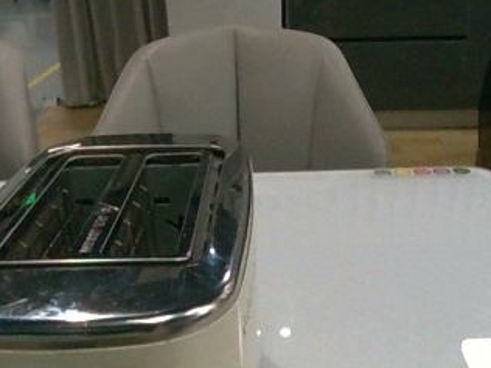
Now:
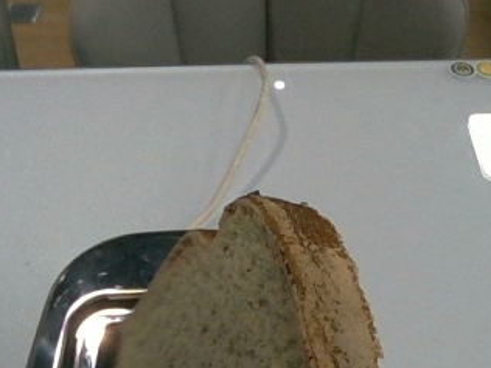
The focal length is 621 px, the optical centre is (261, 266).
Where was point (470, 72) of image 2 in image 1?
[388, 174]
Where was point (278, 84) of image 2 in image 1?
hidden
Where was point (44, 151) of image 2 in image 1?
hidden
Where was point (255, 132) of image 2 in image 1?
hidden
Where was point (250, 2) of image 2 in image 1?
hidden
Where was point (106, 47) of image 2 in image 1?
hidden
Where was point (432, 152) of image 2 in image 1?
[356, 213]
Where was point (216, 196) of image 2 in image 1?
hidden
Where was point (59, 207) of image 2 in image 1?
hidden
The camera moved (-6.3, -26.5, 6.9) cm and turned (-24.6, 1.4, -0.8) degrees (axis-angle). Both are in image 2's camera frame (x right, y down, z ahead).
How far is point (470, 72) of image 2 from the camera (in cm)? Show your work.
Match in image 1: (388, 174)
Lens distortion: small
With the camera's turn undone = (388, 174) rotated by (24.6, -1.4, 0.8) degrees = (397, -134)
Disparity in y = -134 - 72 = -206 px
Pixels from centre = -134 - 266 = -400 px
Depth = (focal length * move down - pixels from centre * move ahead) / disparity = (621 * (-26.5) - (-400) * 6.9) / (-206) = (-16456.5 - (-2760)) / (-206) = -13696.5 / (-206) = 66.5 cm
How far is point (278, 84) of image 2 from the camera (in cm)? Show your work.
Match in image 1: hidden, so can't triangulate
Depth ≈ 65.4 cm
